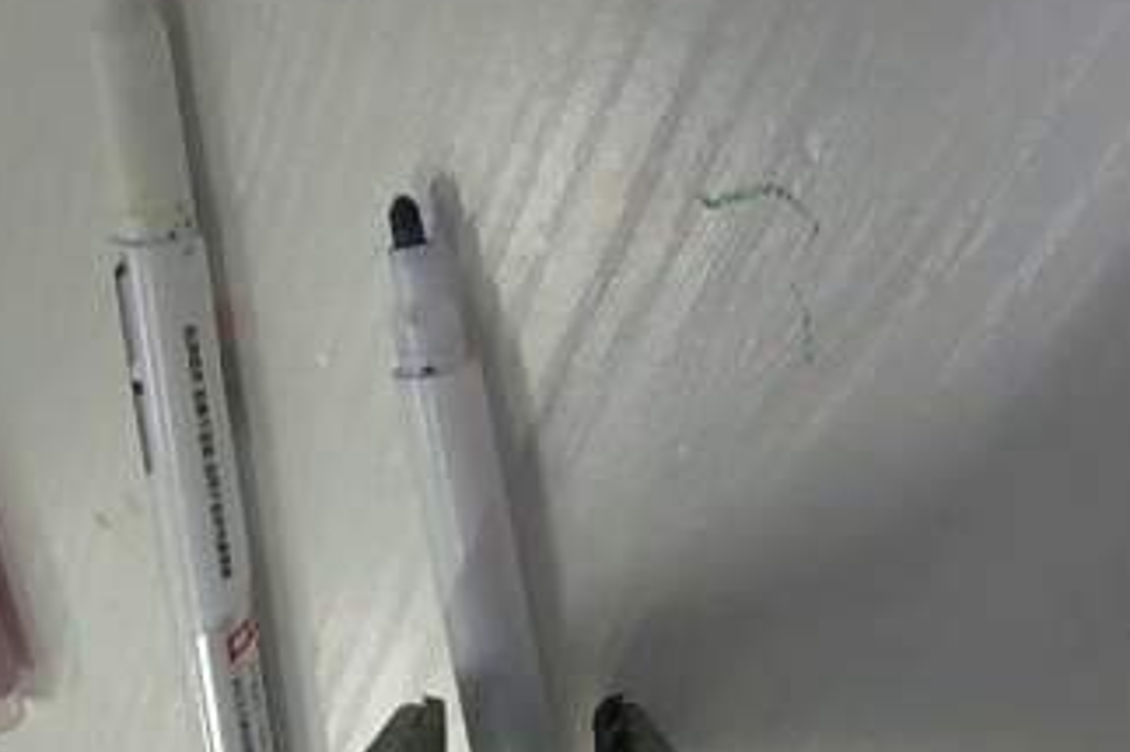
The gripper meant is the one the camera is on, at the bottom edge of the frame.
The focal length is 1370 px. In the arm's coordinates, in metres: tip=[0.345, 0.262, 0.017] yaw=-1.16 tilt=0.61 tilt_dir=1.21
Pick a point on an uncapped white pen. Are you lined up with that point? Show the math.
Uncapped white pen: pixel (470, 547)
Spot straight below the gripper: (527, 715)
Offset right in the picture ≈ -0.007 m
Offset up in the picture ≈ 0.019 m
Picture right, in the arm's axes = (cos(yaw), sin(yaw)) = (cos(-1.16), sin(-1.16)) = (0.399, -0.917)
Picture up, in the arm's axes = (-sin(yaw), cos(yaw)) = (0.917, 0.399)
Move = offset right × picture right + offset up × picture up = -0.007 × (0.399, -0.917) + 0.019 × (0.917, 0.399) = (0.015, 0.014) m
Target = tip + move = (0.345, 0.262) + (0.015, 0.014) = (0.360, 0.276) m
Distance to move = √(0.015² + 0.014²) = 0.021 m
Lined up (within 0.02 m)? 0.021 ≥ 0.02, so no
